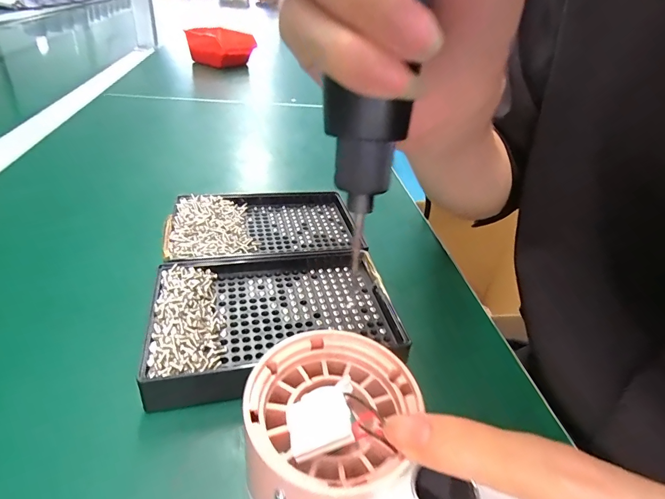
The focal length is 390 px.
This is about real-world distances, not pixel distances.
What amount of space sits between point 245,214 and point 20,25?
1.43m

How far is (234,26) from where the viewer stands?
8.147 feet

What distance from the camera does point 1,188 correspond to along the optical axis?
1.175 ft

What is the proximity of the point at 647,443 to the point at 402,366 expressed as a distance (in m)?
0.18

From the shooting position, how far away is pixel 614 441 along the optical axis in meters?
0.23

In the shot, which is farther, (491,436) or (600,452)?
(600,452)

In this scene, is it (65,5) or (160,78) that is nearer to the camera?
(160,78)

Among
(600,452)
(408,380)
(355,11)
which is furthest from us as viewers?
(600,452)

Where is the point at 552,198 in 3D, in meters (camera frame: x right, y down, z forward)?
(0.158, -0.037, 0.280)

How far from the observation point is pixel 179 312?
0.683ft

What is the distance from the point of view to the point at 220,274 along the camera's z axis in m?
0.25

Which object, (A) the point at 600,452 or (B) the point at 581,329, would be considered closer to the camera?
(A) the point at 600,452

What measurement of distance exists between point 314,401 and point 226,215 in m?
0.19

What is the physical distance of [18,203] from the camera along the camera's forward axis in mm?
369

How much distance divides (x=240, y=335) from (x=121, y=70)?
2.582 ft

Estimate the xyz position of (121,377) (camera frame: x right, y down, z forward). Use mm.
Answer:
(-240, 145, 443)

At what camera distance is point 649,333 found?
24.9 centimetres

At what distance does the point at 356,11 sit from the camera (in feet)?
0.33

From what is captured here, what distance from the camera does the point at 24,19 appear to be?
1.21m

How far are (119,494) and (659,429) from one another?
49.7cm

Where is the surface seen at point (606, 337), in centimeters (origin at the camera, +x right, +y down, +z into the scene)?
(18.6, 6.0, 26.4)

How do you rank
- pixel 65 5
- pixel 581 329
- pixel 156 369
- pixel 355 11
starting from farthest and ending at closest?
pixel 65 5, pixel 581 329, pixel 156 369, pixel 355 11

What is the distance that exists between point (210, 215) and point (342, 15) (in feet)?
0.69
